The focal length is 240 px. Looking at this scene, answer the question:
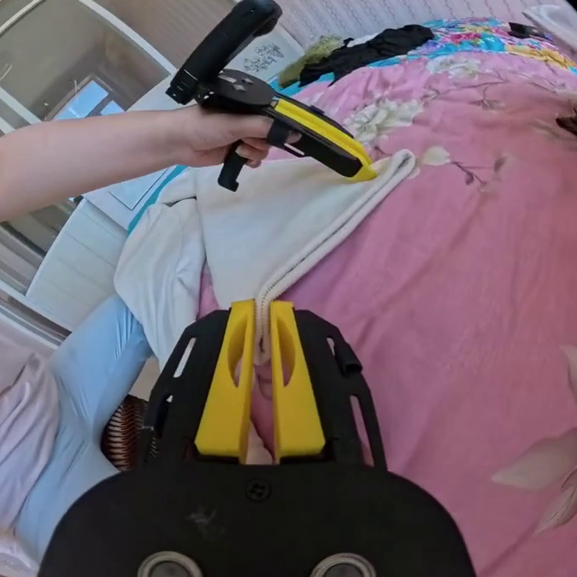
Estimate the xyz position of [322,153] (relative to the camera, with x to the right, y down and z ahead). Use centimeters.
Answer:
(3.1, -11.4, 18.6)

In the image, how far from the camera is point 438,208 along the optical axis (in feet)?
0.50

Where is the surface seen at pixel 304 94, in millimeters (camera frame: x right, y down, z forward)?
(61, -552, 565)

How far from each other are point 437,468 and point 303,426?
8.0cm

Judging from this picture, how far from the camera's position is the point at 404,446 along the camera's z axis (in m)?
0.09

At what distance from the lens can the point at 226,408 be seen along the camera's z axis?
0.214ft

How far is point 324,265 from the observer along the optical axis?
0.608ft

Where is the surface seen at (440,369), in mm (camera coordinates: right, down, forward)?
(78, 39, 105)

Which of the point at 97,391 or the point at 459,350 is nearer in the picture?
the point at 459,350

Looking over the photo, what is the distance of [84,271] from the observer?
41.64 inches

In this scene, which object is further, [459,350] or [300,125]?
[300,125]

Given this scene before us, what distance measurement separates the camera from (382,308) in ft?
0.46

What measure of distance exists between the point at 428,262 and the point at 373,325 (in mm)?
54

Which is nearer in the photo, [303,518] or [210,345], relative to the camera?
[303,518]

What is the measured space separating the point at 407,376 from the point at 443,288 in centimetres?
5.5

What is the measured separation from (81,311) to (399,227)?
1.63 m

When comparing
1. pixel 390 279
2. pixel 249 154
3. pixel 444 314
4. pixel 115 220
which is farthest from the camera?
pixel 115 220

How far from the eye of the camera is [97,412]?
291 mm

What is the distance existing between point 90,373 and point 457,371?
517 mm

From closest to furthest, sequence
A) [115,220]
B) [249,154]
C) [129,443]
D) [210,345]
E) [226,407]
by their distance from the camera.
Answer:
[226,407] < [210,345] < [249,154] < [129,443] < [115,220]

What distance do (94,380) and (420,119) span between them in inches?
25.28

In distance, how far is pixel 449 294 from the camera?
12.1 centimetres

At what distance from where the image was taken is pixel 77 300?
107.4 cm
